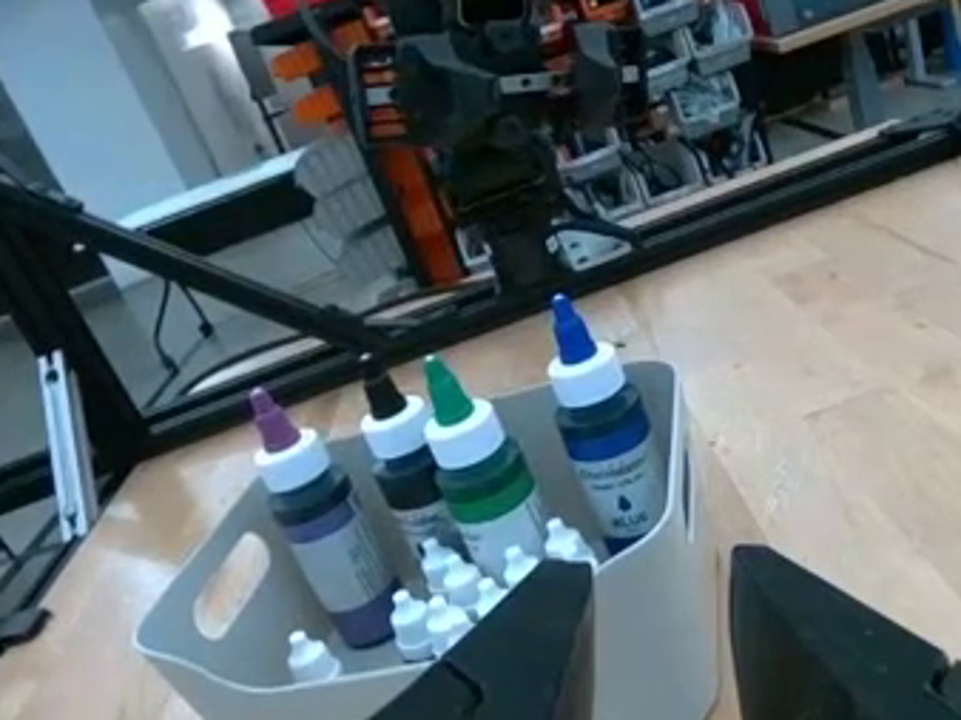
- Does the green bottle at (484, 479) measure under 7 centimeters across?
= Yes.
- Could you work out how the green bottle at (484, 479) must move to reach the blue bottle at (604, 422), in terms of the camera's left/right, up/down and forward/back? (in cm) Count right and up and forward as positive.
= 4.3, 2.0, 0.5
